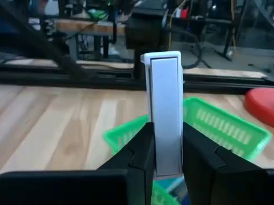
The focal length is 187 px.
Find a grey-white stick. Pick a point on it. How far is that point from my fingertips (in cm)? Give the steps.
Where the fingertips would meet: pixel (171, 133), depth ≈ 10.9 cm
Grey-white stick: pixel (165, 102), depth ≈ 8.5 cm
Ahead = object depth − fingertip depth = 8.5 − 10.9 = -2.4 cm
Right of the fingertips ≈ -0.5 cm
Down from the fingertips ≈ -1.8 cm
Straight-line distance = √(ahead² + right² + down²) = √((-2.4)² + (-0.5)² + (-1.8)²) = 3.0 cm
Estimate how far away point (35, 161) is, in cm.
21.4
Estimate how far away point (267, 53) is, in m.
4.445
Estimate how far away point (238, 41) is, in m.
4.274
